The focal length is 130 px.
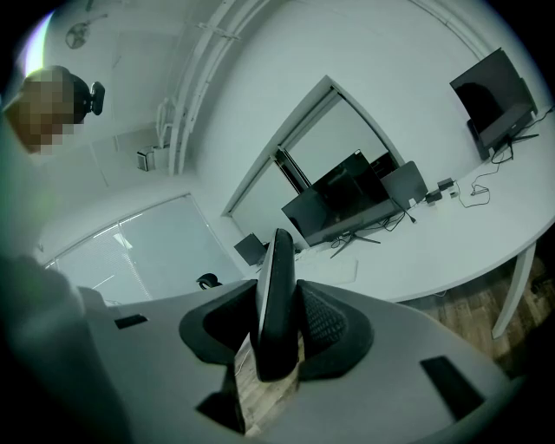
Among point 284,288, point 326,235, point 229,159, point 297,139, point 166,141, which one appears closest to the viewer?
point 284,288

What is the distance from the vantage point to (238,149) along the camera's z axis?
4.331ft

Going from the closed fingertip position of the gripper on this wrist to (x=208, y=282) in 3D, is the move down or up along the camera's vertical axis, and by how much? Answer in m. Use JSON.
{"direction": "down", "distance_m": 0.480}

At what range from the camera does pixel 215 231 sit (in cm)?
195.3

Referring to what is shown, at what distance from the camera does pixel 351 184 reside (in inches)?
23.88

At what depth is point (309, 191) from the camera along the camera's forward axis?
76.2cm

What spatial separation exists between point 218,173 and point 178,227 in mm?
965

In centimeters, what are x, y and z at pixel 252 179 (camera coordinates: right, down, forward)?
(-31.1, -48.7, 156.3)

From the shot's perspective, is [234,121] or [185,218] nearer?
[234,121]

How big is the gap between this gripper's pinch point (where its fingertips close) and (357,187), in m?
0.672

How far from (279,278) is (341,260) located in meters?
0.750

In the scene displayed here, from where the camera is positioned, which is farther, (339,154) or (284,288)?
(339,154)

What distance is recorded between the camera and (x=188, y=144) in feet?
6.267

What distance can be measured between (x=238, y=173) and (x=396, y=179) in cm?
147.0

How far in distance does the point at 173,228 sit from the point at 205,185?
2.987 ft

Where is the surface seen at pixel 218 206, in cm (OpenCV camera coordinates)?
(-96.7, -19.5, 204.3)

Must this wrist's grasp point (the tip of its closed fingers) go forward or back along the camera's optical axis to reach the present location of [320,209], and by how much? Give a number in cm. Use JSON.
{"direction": "forward", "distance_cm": 66.9}

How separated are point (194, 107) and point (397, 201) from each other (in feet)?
6.966

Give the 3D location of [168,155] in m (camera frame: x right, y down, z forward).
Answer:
(-1.764, -1.017, 1.640)

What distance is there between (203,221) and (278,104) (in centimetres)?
185.0

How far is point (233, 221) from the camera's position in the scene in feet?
7.296

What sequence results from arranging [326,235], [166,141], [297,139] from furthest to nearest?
[166,141]
[297,139]
[326,235]

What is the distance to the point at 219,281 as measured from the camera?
65.46 inches

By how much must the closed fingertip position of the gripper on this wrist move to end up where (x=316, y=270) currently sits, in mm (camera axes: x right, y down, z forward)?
(252, 285, 692)

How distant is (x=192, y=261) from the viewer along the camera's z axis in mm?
1565

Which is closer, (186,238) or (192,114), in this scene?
(192,114)

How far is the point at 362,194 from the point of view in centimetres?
59.9
